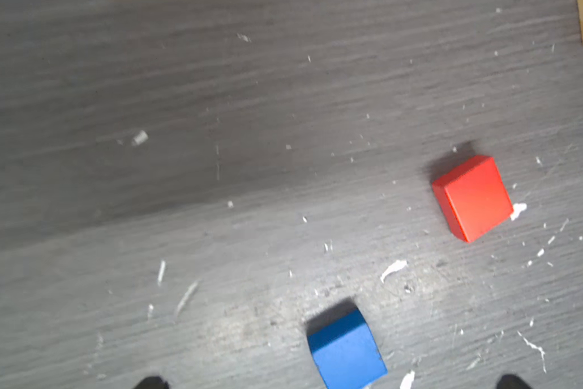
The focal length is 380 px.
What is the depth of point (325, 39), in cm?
17.6
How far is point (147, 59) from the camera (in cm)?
16.2
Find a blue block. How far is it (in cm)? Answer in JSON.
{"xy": [347, 355], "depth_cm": 18.0}
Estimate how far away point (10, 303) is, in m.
0.162
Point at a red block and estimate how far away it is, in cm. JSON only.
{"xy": [472, 198], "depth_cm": 18.3}
